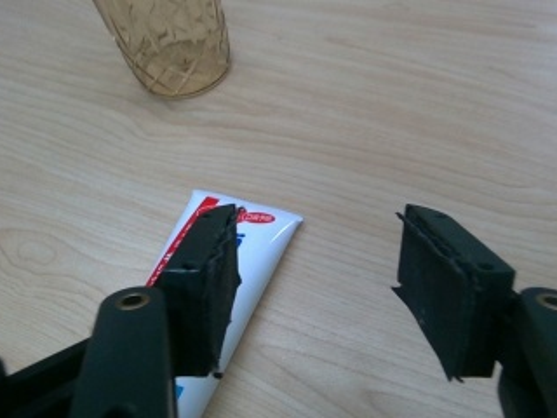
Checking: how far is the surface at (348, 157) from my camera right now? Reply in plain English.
The surface at (348, 157) sits 22.3 cm from the camera.

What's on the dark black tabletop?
The tabletop is light wood, not black.

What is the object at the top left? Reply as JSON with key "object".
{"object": "amber drinking glass"}

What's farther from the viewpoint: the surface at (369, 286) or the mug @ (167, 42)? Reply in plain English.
Between the surface at (369, 286) and the mug @ (167, 42), the object deeper in the scene is the mug @ (167, 42).

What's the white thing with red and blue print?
A tube, likely toothpaste

